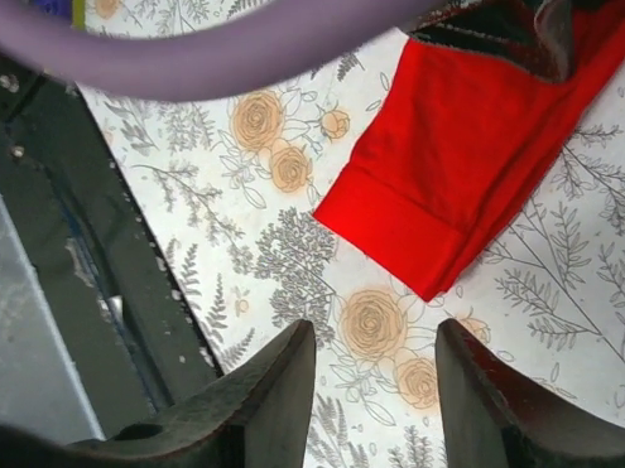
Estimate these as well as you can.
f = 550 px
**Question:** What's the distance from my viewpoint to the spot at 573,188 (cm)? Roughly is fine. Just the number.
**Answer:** 25

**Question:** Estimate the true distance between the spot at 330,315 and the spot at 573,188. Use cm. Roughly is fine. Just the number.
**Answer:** 15

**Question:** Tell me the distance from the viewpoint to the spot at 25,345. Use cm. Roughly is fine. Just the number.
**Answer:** 47

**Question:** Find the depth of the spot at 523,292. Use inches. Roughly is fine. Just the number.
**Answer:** 10

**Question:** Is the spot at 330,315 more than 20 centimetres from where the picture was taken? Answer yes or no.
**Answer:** Yes.

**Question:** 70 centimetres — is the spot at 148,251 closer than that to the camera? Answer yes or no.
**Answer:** Yes.

